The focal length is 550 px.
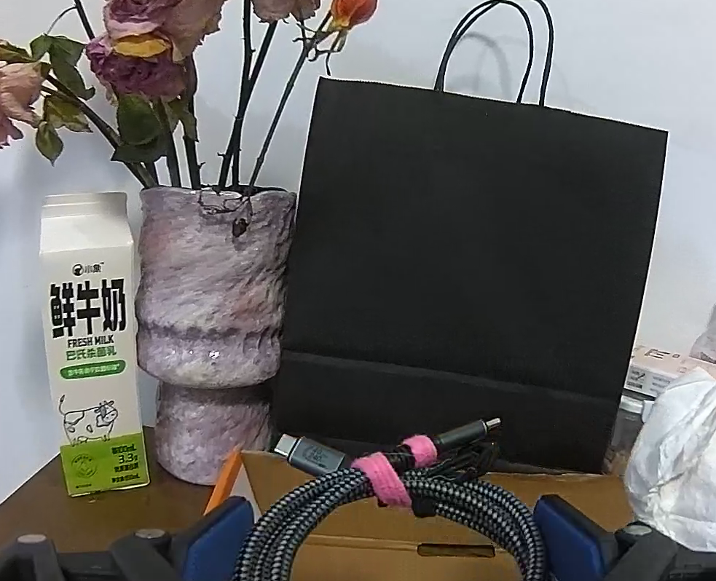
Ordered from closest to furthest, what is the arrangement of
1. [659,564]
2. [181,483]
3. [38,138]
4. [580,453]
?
1. [659,564]
2. [38,138]
3. [580,453]
4. [181,483]

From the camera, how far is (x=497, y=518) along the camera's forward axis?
13.6 centimetres

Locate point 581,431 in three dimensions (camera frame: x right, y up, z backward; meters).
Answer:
(0.166, -0.101, -0.369)

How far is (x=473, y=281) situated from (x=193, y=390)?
228 millimetres

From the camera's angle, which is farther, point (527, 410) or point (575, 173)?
point (527, 410)

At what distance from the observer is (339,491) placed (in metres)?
0.149

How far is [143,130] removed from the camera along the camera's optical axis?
1.227 ft

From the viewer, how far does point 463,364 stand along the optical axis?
0.380 m

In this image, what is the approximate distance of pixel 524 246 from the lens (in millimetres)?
361

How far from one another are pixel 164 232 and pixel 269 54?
0.206m

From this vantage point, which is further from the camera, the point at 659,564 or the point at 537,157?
the point at 537,157

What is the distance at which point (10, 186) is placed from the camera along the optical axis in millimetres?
525

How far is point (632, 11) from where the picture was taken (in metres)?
0.418

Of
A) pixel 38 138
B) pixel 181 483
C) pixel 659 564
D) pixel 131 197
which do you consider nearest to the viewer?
pixel 659 564

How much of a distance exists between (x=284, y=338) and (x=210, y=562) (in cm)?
28.4

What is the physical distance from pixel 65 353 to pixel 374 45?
36.1 centimetres

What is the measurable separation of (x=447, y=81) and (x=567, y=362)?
0.264 m

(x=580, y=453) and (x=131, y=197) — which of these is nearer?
(x=580, y=453)

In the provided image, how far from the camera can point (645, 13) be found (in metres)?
0.417

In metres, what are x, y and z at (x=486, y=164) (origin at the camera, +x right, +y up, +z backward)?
(0.086, 0.088, -0.360)

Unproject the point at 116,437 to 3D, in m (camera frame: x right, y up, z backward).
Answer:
(-0.192, -0.110, -0.388)

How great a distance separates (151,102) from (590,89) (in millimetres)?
364

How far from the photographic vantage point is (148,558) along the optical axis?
82mm
